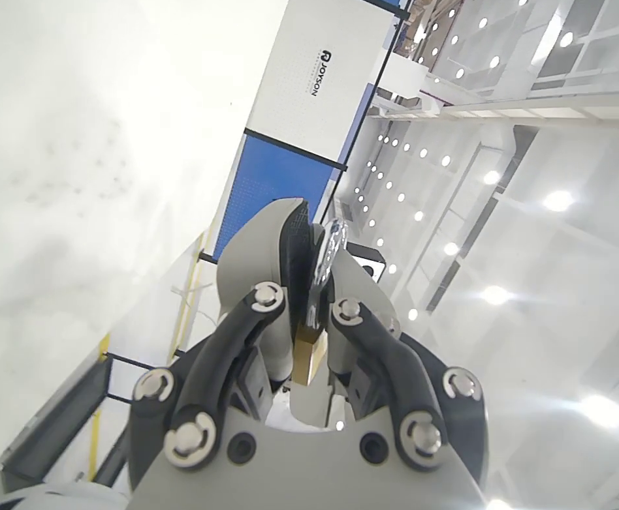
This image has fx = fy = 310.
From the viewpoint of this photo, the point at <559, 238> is 6.58 m away.
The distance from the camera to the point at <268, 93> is 2.78 m.
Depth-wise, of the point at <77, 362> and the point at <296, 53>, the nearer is the point at <77, 362>.
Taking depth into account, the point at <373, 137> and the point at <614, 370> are 10.37 m apart.
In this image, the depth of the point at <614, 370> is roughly 5.14 m.
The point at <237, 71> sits 0.42 m from the camera.
